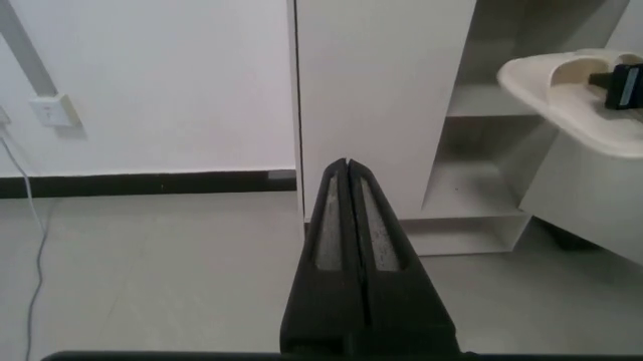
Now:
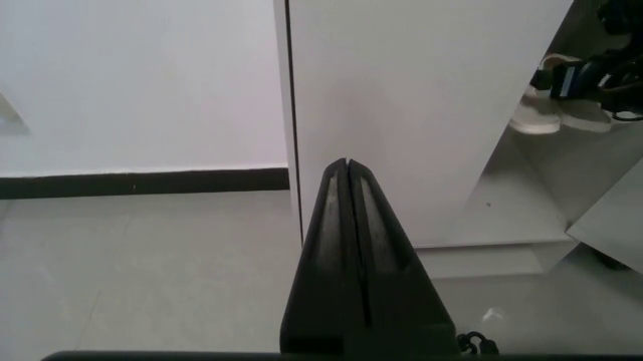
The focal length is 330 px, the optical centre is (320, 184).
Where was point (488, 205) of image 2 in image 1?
[454, 188]
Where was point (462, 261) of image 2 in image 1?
[439, 241]
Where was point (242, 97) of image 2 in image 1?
[257, 108]
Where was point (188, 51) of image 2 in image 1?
[218, 71]
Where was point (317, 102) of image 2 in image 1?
[316, 88]
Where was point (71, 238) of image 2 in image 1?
[108, 226]
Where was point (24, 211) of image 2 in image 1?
[68, 206]
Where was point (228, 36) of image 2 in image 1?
[249, 60]
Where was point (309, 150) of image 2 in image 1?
[311, 126]
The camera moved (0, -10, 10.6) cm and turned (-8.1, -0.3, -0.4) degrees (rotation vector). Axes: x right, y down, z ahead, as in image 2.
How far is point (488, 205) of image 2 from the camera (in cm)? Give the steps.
Same point in image 1: (454, 188)
Lens distortion: small
With the camera's turn undone = (454, 188) rotated by (8.1, 0.3, 0.4) degrees = (457, 142)
Parallax in y = 142 - 205 = -63 px
Pixels from centre = 142 - 184 = -42 px
Depth = (focal length * move down - pixels from centre * move ahead) / parallax = (330 * (-10) - (-42) * 10.6) / (-63) = (-3300 - (-445.2)) / (-63) = -2854.8 / (-63) = 45.3 cm
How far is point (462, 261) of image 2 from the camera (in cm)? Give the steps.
Same point in image 1: (439, 241)
Lens distortion: small
With the camera's turn undone = (439, 241) rotated by (8.1, 0.3, 0.4) degrees = (439, 195)
Parallax in y = 195 - 261 = -66 px
Pixels from centre = 195 - 184 = 11 px
Depth = (focal length * move down - pixels from centre * move ahead) / parallax = (330 * (-10) - 11 * 10.6) / (-66) = (-3300 - 116.6) / (-66) = -3416.6 / (-66) = 51.8 cm
